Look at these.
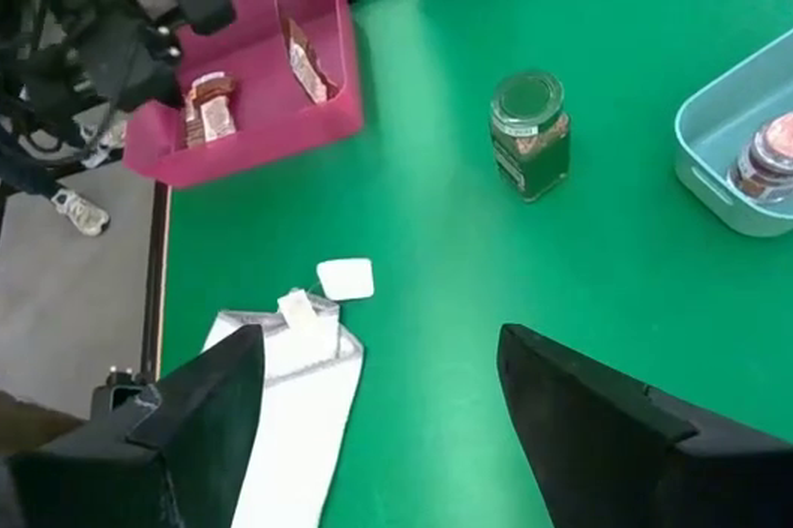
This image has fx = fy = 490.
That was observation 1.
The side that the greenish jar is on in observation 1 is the right.
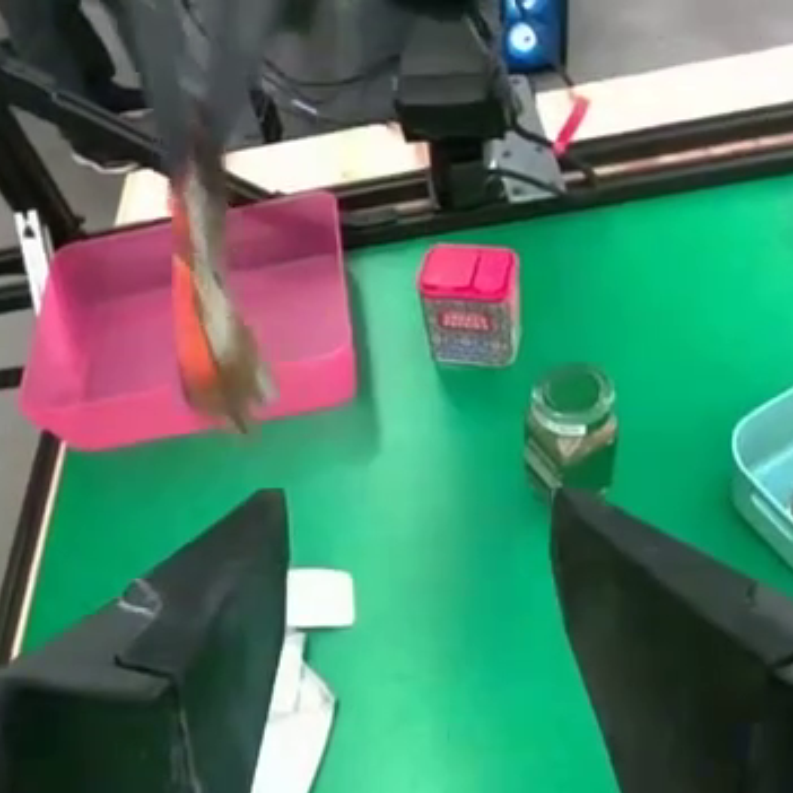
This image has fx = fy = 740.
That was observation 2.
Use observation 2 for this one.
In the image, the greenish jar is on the right.
